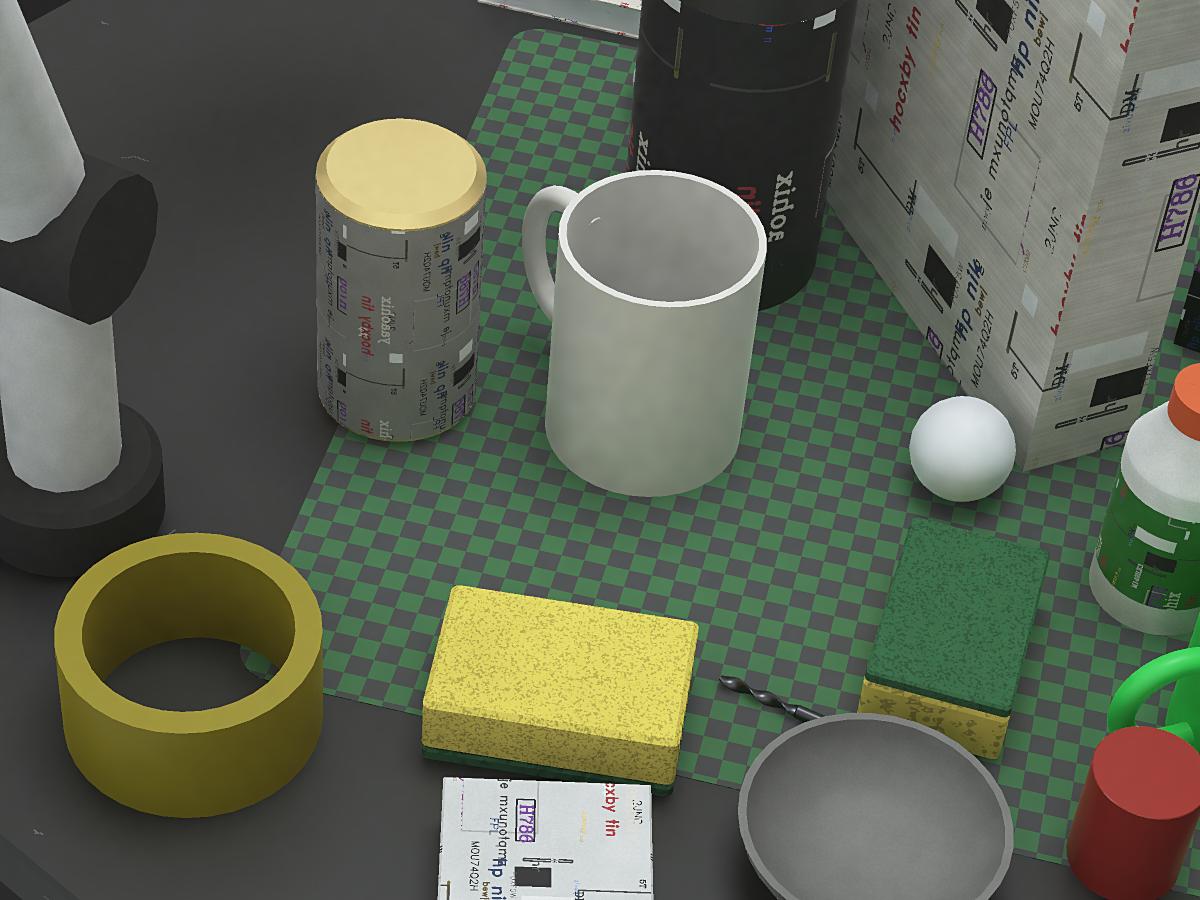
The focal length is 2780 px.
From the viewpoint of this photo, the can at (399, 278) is 107.0 centimetres away.
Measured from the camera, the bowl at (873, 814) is 101.5 centimetres away.
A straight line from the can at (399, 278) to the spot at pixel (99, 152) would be 24.9 centimetres long.
